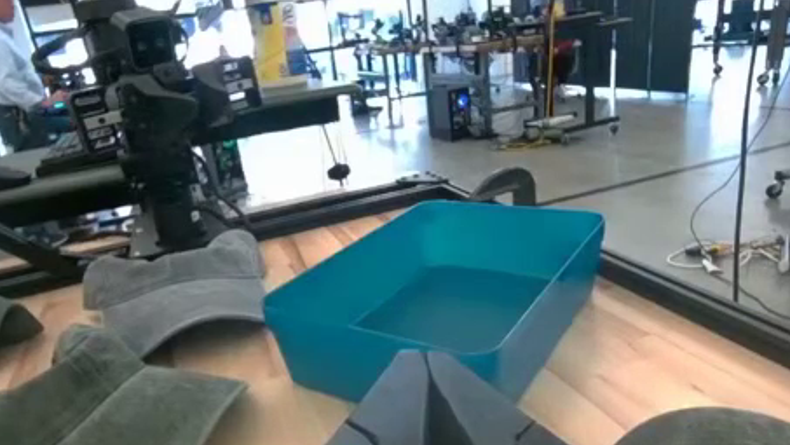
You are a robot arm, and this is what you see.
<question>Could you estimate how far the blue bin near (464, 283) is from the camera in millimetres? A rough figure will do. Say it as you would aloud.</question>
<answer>five hundred fifty-one millimetres</answer>
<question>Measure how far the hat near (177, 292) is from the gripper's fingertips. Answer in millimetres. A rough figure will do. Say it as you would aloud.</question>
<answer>four hundred thirty-seven millimetres</answer>
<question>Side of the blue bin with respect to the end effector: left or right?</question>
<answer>right</answer>
